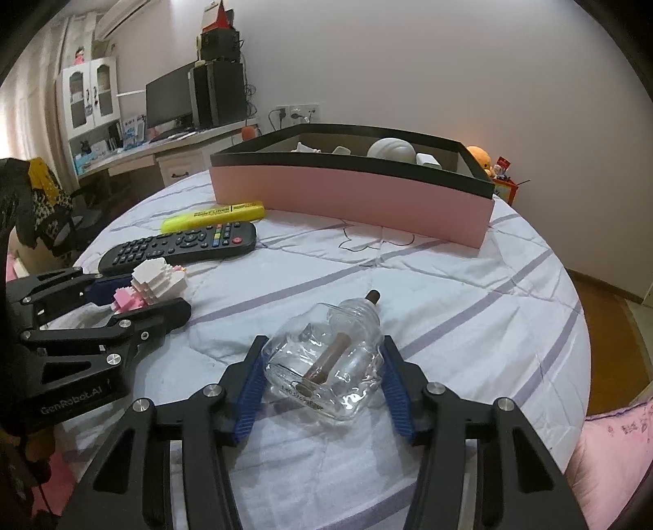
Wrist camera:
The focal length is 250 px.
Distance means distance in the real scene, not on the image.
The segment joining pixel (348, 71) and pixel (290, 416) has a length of 1.398 m.
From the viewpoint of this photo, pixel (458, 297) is 0.140 m away.
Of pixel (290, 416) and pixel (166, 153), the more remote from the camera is pixel (166, 153).
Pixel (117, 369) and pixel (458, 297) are 0.181 m apart.
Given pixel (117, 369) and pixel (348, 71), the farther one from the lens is pixel (348, 71).
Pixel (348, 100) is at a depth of 1.048 m.
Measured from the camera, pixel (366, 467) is 0.072 m away.
